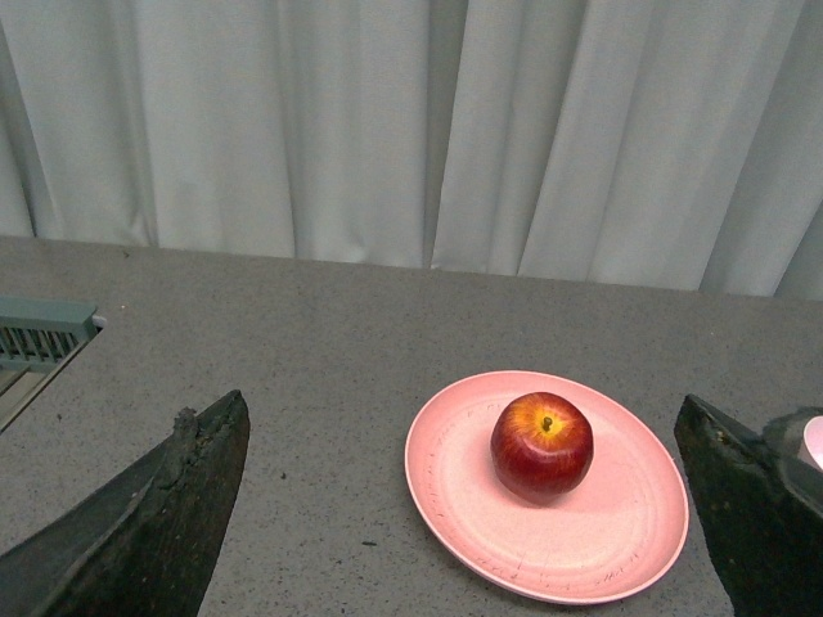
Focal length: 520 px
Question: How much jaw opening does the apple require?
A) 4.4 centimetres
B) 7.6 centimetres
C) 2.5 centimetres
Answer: B) 7.6 centimetres

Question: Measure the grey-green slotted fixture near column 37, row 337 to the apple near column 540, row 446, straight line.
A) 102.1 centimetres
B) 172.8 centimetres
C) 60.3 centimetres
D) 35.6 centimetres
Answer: C) 60.3 centimetres

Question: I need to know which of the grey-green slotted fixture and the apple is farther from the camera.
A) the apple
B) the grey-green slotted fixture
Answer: B) the grey-green slotted fixture

